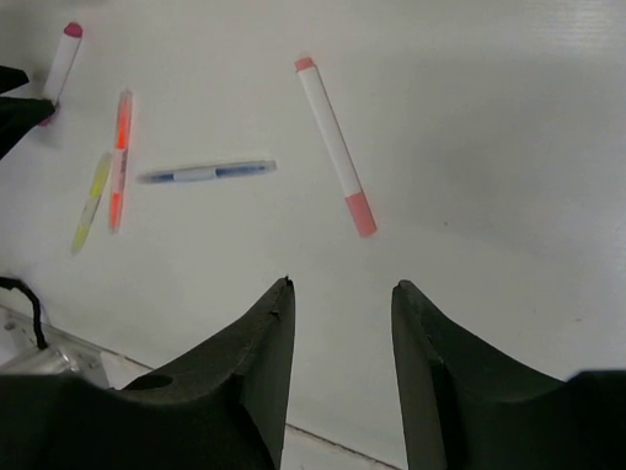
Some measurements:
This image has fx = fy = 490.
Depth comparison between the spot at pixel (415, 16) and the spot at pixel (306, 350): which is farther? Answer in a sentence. The spot at pixel (306, 350) lies farther out.
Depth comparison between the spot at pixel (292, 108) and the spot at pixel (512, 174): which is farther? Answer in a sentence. The spot at pixel (292, 108) lies farther out.
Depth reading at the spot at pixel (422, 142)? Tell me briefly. Around 28.8 cm.
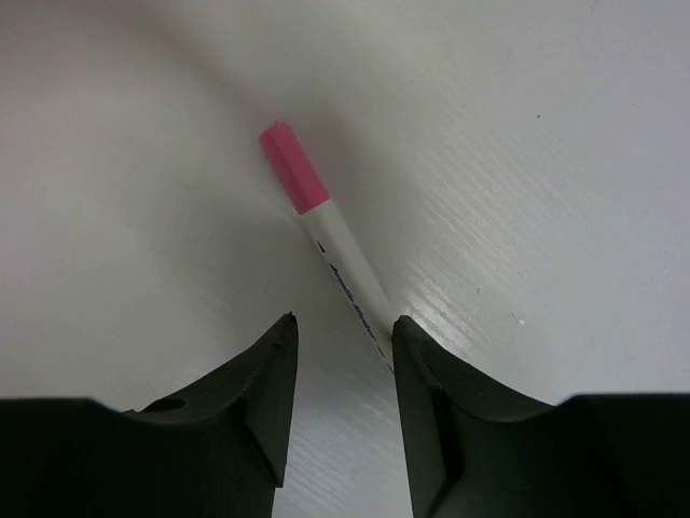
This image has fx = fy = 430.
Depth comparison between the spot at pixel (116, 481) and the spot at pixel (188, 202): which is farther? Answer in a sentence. The spot at pixel (188, 202) lies farther out.
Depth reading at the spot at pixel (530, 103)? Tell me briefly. Around 15.4 cm.
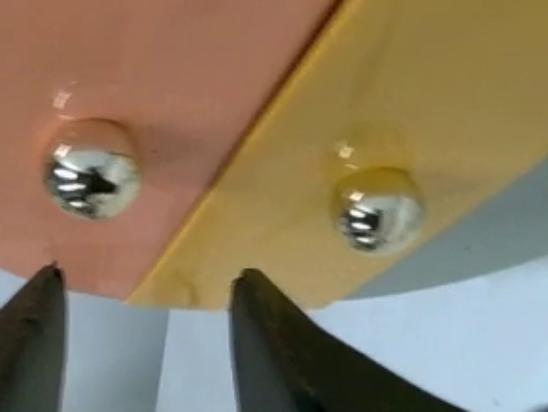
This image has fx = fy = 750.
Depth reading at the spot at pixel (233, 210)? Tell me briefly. Around 19.8 cm.
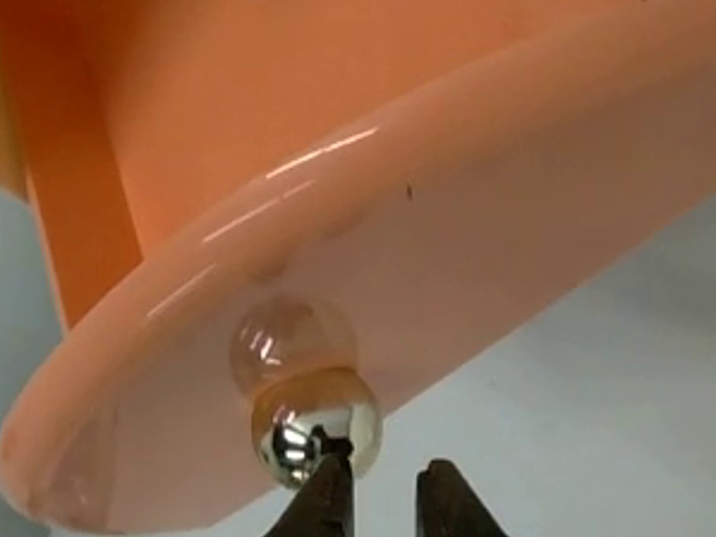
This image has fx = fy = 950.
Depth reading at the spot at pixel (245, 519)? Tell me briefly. Around 55.9 cm.
